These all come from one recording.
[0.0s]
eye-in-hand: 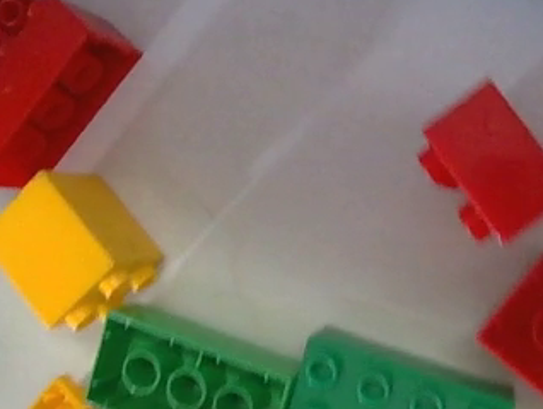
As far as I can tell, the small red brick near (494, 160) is 14.1 centimetres from the camera.
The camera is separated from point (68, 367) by 25.0 centimetres.
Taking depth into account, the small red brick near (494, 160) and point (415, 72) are 7.5 centimetres apart.
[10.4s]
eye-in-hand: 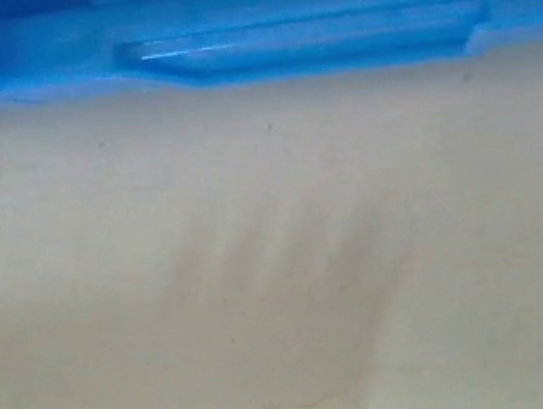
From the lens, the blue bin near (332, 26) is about 13.0 centimetres away.
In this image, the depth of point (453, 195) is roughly 17.7 centimetres.
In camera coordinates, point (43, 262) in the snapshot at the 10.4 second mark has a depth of 21.8 centimetres.
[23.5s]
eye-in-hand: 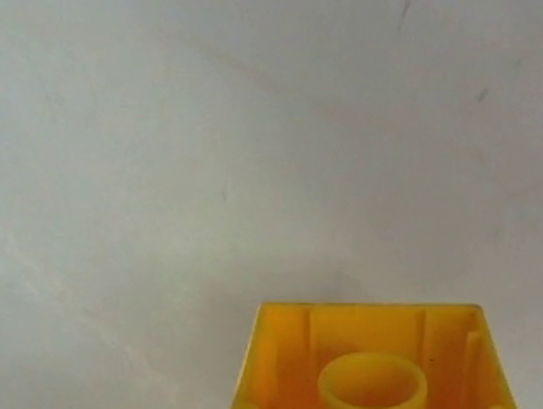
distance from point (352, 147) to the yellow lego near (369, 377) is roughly 4.1 centimetres
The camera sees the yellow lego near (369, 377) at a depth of 8.4 centimetres.
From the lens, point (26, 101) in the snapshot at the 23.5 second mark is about 11.0 centimetres away.
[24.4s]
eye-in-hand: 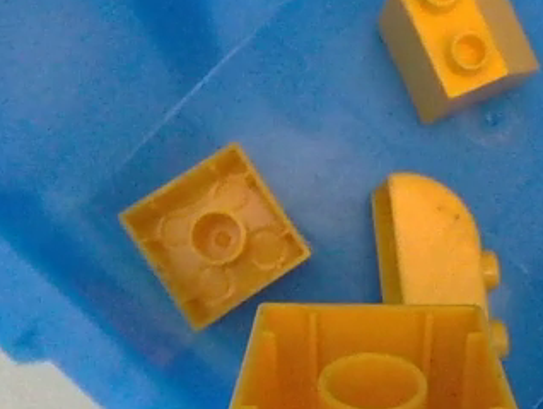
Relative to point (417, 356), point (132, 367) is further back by 3.2 centimetres.
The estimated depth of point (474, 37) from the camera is 15.6 centimetres.
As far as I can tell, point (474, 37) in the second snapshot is 12.4 centimetres from the camera.
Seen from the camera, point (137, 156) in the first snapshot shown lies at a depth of 24.1 centimetres.
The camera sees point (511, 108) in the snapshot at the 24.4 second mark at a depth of 17.9 centimetres.
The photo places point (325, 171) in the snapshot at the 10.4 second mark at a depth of 18.7 centimetres.
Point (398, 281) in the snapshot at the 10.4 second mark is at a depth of 18.3 centimetres.
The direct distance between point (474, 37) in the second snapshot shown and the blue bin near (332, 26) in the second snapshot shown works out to 2.7 centimetres.
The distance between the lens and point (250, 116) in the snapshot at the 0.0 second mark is 22.7 centimetres.
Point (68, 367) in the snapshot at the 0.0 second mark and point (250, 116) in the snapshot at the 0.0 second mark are 11.1 centimetres apart.
